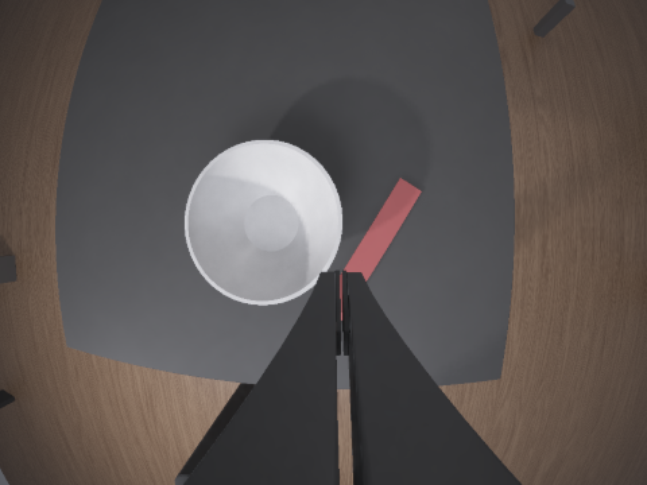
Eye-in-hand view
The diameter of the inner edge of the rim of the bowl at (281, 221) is 17.2cm.
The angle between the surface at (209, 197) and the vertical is 37 deg.
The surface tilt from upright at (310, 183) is 41 deg.
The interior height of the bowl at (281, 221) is 5.8cm.
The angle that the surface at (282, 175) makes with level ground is 43 deg.
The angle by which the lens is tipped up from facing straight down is 5 deg.
